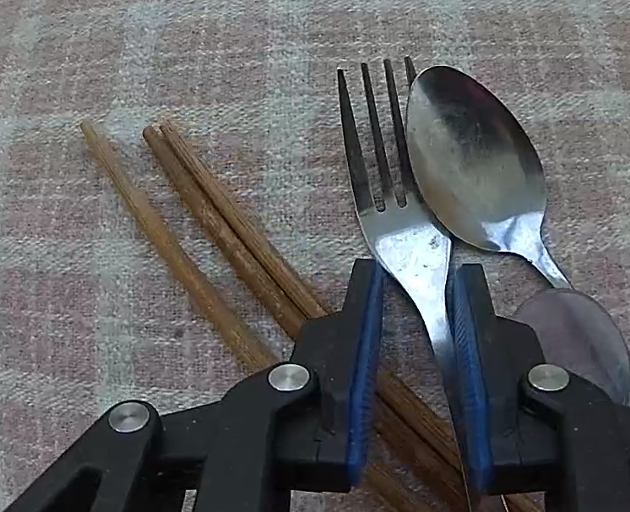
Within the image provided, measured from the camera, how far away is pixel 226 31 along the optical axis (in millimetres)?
148

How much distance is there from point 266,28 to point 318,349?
100mm

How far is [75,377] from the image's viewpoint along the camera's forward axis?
0.134 m

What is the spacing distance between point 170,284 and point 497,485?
95 mm

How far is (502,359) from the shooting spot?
3.45 inches

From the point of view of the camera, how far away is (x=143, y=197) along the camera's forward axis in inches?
5.46

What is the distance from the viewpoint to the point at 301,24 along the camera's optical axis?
14.6 centimetres

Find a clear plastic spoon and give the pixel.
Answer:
(578, 332)

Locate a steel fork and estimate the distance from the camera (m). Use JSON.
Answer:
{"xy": [399, 222], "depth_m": 0.131}

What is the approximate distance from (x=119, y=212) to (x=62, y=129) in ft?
0.116

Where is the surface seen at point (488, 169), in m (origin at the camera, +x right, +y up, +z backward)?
(0.044, 0.022, -0.126)

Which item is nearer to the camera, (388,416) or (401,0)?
(388,416)

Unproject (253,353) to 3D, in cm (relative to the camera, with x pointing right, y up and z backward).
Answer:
(-1.6, -2.5, -12.9)

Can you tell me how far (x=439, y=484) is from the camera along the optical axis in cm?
12.1

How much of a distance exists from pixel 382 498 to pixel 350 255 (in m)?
0.064

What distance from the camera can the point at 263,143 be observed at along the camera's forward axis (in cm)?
14.0

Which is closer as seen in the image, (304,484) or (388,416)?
(304,484)

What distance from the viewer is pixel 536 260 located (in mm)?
127

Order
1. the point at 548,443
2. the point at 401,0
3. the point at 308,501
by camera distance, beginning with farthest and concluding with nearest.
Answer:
1. the point at 401,0
2. the point at 308,501
3. the point at 548,443

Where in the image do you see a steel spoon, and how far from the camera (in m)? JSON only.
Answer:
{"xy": [477, 163], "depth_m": 0.127}
